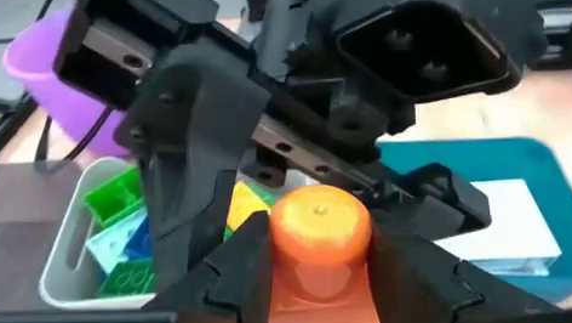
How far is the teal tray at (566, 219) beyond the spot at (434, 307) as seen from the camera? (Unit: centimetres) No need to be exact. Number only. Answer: 21
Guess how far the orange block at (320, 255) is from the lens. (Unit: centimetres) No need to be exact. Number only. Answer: 9
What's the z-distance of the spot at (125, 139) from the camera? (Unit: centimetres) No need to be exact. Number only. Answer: 13
